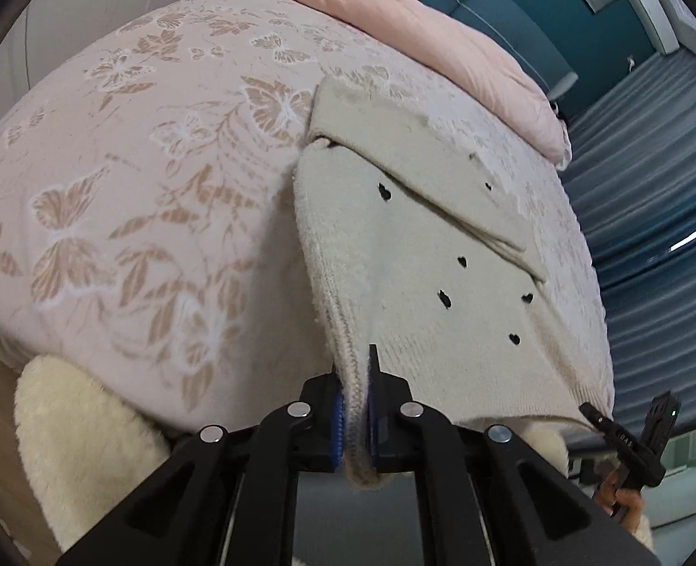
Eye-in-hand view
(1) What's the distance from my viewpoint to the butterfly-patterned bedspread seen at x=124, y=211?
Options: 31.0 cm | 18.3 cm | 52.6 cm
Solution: 18.3 cm
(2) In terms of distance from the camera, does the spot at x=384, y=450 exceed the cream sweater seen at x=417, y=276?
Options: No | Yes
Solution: No
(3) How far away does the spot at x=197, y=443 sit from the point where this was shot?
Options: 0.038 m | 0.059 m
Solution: 0.059 m
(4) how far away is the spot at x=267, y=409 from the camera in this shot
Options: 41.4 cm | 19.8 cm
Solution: 19.8 cm
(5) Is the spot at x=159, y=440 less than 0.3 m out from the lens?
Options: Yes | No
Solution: Yes
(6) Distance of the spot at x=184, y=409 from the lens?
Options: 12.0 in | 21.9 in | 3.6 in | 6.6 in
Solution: 6.6 in
